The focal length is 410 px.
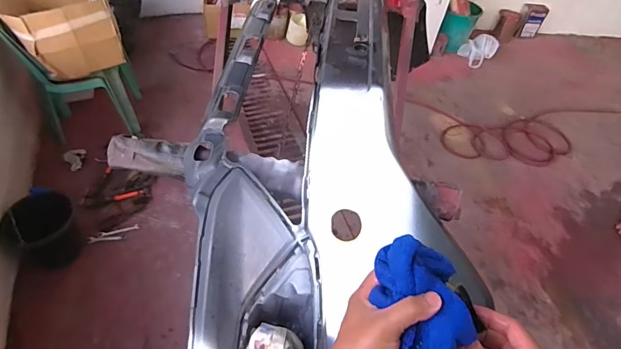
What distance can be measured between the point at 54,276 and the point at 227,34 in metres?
1.18

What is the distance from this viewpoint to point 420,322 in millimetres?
418

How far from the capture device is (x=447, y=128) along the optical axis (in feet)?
7.88

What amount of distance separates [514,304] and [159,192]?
159.0 cm

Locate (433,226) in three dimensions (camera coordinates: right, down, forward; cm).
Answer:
(17.6, 7.3, 61.3)

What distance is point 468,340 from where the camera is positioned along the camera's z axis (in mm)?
415

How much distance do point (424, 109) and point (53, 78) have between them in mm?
1972

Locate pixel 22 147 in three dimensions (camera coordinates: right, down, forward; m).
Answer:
(-1.315, -0.120, 1.747)

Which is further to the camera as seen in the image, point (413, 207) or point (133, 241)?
point (133, 241)

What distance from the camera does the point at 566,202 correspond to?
83.30 inches

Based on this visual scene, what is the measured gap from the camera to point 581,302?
181.1 centimetres

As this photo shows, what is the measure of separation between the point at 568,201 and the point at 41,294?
2385 millimetres

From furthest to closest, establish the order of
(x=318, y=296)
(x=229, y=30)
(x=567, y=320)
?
(x=567, y=320), (x=229, y=30), (x=318, y=296)

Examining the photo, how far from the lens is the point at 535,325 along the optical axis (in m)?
1.65

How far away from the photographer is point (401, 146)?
2.17m

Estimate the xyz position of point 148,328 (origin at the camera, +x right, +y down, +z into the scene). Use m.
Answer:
(-0.639, 0.603, 1.594)

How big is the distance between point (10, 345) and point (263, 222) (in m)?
1.42

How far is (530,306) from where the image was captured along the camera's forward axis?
5.558ft

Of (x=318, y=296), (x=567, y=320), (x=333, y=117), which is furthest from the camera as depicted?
(x=567, y=320)

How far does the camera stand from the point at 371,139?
0.64 meters

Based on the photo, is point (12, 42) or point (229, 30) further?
point (12, 42)

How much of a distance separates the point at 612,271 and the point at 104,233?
7.237 ft

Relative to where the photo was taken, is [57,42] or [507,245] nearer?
[57,42]
